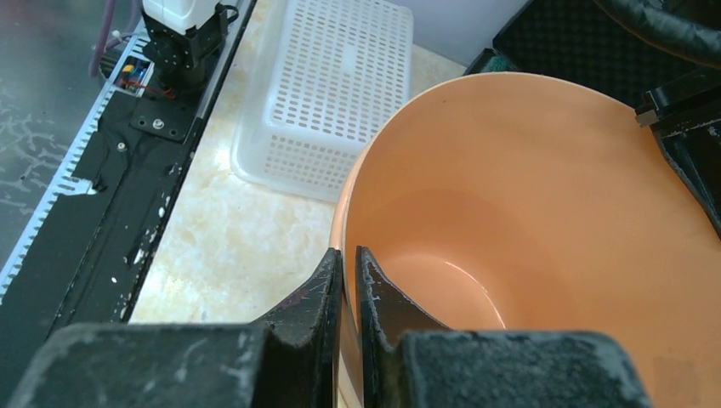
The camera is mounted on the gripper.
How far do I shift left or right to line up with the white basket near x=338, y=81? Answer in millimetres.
left by 25
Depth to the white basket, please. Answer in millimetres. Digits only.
499
